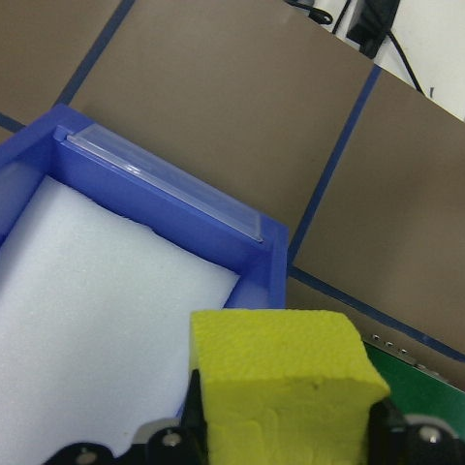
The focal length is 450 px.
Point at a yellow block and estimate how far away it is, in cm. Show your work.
Position in the image: (293, 385)
Endpoints: (201, 387), (387, 387)
Apparent size = 387 - 201 = 186 px
Real size: about 5.4 cm
Depth = focal length * real size / apparent size = 450 * 5.4 / 186 = 13.1 cm
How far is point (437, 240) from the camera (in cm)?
46.1
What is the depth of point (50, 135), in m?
0.304
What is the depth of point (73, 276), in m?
0.332
